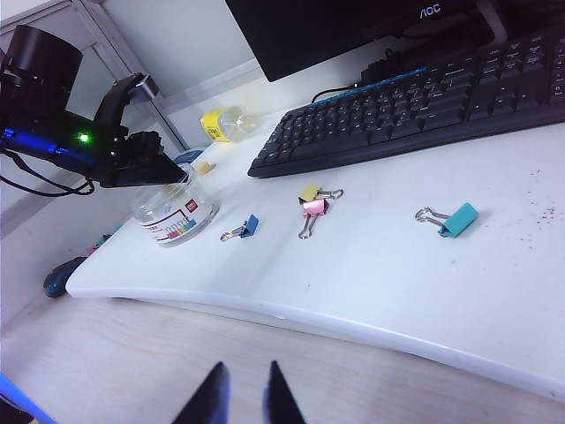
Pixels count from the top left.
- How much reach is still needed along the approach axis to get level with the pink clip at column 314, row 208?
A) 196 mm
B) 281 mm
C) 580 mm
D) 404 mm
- B) 281 mm
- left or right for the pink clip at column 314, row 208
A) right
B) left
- A) right
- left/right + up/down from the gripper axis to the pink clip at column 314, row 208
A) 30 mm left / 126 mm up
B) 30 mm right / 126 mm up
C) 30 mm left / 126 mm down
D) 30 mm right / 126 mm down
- D) 30 mm right / 126 mm down
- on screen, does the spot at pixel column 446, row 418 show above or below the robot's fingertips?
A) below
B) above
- A) below
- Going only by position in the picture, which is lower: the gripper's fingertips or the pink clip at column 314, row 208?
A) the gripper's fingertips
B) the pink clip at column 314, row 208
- A) the gripper's fingertips
